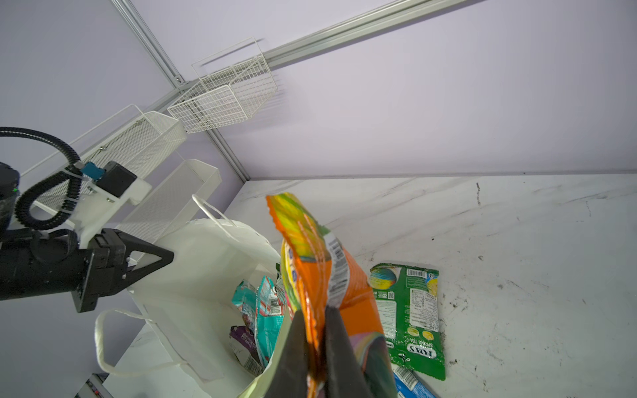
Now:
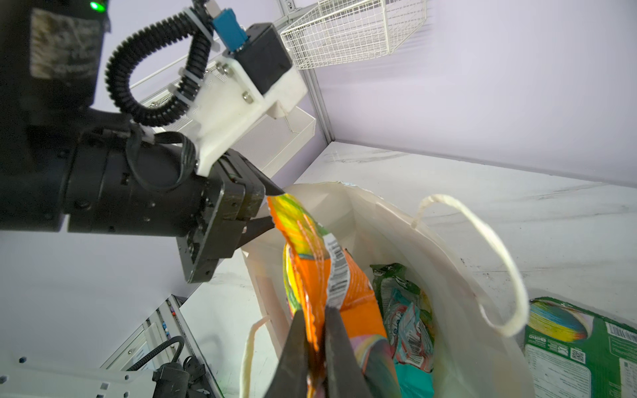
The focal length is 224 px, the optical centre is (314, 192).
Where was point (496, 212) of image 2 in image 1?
[359, 212]
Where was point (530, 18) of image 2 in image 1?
[337, 84]
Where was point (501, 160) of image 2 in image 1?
[363, 172]
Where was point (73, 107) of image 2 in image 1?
moved
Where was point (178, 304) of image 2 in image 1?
[101, 381]
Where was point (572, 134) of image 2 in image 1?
[390, 149]
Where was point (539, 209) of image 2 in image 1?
[383, 203]
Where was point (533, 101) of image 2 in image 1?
[362, 132]
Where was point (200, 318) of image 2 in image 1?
[126, 384]
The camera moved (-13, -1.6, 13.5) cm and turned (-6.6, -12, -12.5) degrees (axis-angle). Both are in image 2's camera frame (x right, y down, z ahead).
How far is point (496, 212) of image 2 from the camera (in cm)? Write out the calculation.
Match in image 1: (359, 212)
Lens distortion: small
Corrected for the turn = (359, 212) rotated by (6.6, 12, 12.5) degrees = (407, 202)
Parallax in x = 407 - 496 = -89 px
Pixels from centre = 407 - 314 = 93 px
Depth = (focal length * move right - pixels from centre * move ahead) / parallax = (224 * (-13) - 93 * 13.5) / (-89) = (-2912 - 1255.5) / (-89) = -4167.5 / (-89) = 46.8 cm
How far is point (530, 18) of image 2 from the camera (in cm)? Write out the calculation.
Match in image 1: (337, 84)
Lens distortion: small, but non-square pixels can throw off triangulation
Depth: about 37.5 cm
